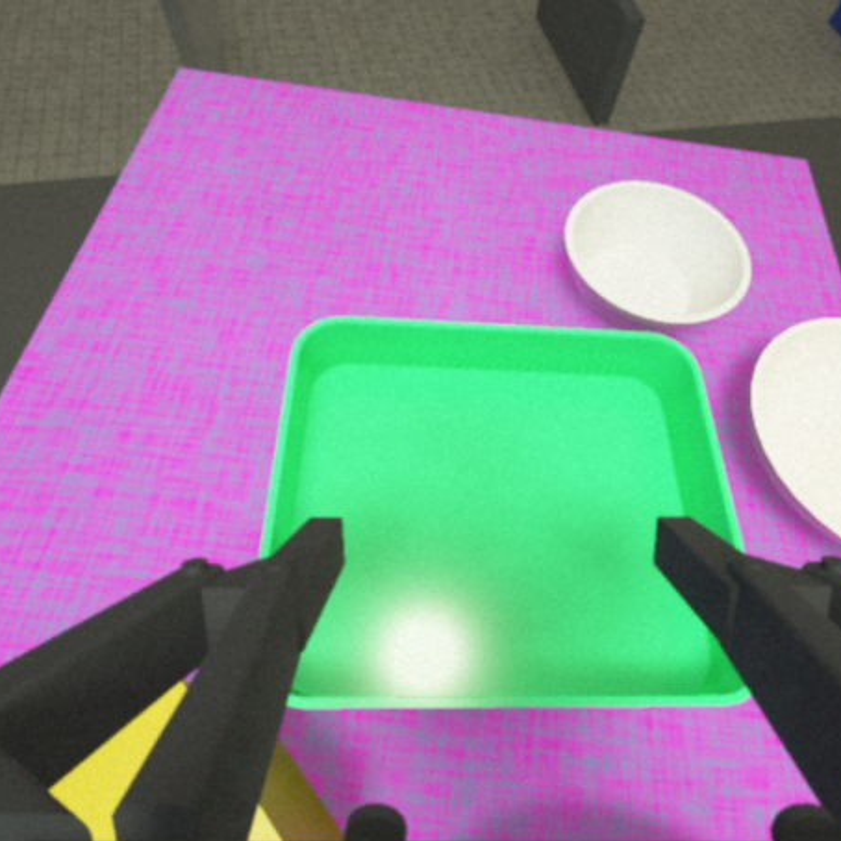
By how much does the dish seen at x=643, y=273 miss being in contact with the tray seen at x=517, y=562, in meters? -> 0.012 metres
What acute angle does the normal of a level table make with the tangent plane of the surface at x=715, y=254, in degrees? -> 26°
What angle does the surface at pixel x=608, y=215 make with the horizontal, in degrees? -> 63°
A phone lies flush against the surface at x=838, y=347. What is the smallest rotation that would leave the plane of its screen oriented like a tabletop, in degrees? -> 56°
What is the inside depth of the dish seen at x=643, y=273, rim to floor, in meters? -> 0.028 metres
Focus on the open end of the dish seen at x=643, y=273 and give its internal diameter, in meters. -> 0.089 metres
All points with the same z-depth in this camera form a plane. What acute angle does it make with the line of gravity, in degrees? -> 62°
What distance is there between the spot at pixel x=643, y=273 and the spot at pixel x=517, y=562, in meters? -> 0.185 metres
